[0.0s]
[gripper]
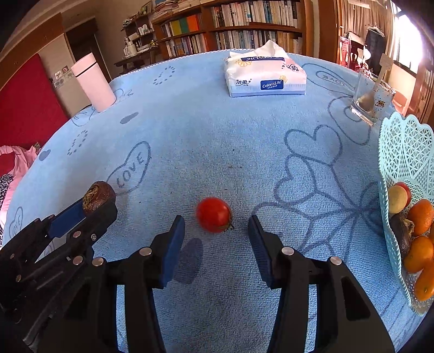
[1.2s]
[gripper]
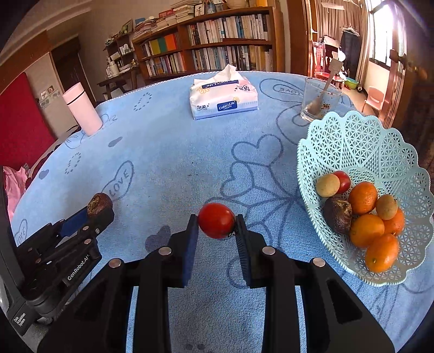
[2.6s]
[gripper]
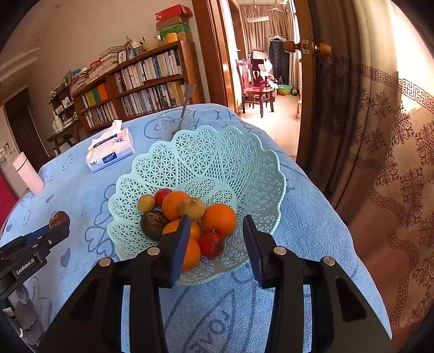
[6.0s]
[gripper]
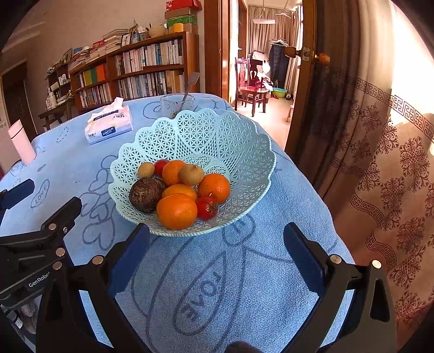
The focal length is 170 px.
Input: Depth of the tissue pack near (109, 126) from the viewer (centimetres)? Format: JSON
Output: {"result_cm": 32.9}
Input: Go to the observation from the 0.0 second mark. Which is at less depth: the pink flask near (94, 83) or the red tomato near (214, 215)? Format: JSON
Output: {"result": "red tomato"}
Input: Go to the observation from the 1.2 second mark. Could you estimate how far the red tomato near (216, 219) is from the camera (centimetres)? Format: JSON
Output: {"result_cm": 11.0}
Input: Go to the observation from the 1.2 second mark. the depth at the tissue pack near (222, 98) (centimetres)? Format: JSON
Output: {"result_cm": 27.6}
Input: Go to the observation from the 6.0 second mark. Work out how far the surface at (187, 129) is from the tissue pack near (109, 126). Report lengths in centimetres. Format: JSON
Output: {"result_cm": 21.7}
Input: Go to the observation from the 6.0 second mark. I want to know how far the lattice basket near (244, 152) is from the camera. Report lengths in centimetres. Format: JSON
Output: {"result_cm": 24.1}
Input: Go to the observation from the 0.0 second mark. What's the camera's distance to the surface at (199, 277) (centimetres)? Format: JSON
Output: {"result_cm": 10.7}
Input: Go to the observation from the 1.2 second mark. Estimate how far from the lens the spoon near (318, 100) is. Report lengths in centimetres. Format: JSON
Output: {"result_cm": 22.0}
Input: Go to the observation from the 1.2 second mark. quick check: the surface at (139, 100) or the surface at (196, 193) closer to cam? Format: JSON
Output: {"result": "surface at (196, 193)"}
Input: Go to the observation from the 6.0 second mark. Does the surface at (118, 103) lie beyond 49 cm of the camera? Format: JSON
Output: {"result": false}
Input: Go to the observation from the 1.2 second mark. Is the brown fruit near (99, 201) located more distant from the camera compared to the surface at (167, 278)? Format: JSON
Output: {"result": true}
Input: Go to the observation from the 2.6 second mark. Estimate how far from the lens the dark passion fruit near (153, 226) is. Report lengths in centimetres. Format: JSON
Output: {"result_cm": 18.1}
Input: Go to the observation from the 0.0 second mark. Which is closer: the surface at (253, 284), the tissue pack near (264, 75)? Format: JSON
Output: {"result": "surface at (253, 284)"}
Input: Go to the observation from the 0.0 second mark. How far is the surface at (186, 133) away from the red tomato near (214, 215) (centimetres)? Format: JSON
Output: {"result_cm": 12.2}
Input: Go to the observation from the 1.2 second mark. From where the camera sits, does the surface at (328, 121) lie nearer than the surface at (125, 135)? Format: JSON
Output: {"result": true}
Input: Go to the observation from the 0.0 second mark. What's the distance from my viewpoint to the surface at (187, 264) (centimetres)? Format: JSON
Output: {"result_cm": 11.5}
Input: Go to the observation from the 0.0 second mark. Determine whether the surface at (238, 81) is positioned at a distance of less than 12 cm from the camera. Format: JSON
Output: {"result": false}
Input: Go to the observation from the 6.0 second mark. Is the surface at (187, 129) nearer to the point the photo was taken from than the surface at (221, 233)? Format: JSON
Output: {"result": false}
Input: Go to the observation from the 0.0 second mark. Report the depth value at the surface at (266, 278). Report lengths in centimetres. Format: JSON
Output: {"result_cm": 6.8}
